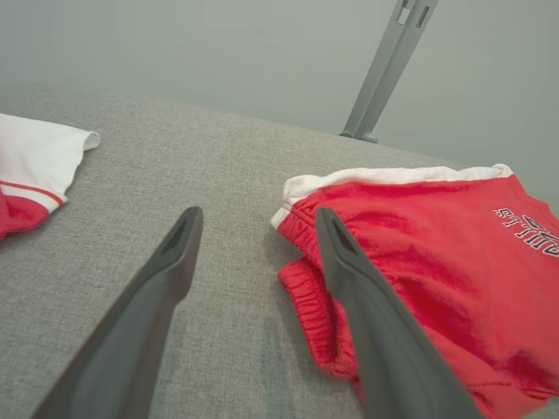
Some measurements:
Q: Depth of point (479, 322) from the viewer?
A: Approximately 135 mm.
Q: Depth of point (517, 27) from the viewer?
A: Approximately 516 mm.
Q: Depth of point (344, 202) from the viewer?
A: Approximately 168 mm.
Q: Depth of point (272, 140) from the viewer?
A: Approximately 297 mm.
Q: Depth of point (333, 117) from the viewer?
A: Approximately 639 mm.
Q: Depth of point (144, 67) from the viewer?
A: Approximately 566 mm.
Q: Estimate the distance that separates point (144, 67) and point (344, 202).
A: The distance is about 595 mm.
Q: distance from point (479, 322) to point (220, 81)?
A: Close to 595 mm.
